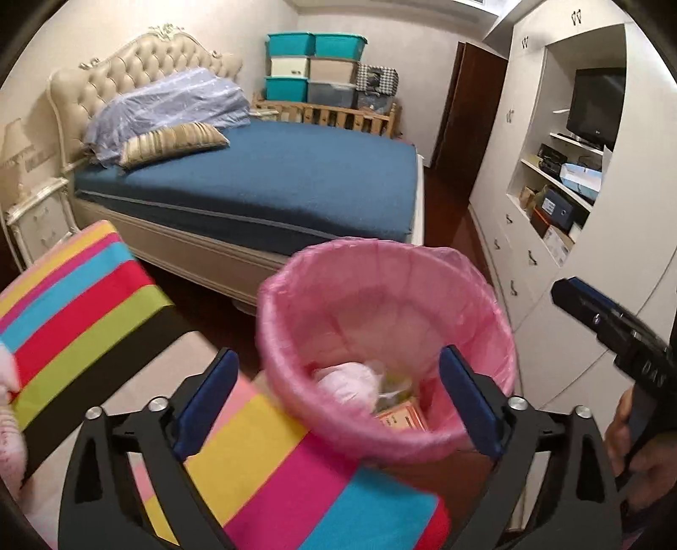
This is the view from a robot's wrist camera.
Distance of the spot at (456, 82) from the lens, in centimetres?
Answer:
Its depth is about 244 cm.
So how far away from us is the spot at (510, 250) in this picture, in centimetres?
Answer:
I'd estimate 136 cm.
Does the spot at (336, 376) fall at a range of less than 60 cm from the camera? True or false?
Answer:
True.
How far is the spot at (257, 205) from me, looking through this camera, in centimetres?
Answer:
Looks like 69 cm.
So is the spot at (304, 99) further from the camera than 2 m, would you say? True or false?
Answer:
True.
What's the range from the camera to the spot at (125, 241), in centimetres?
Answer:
The spot at (125, 241) sits about 96 cm away.
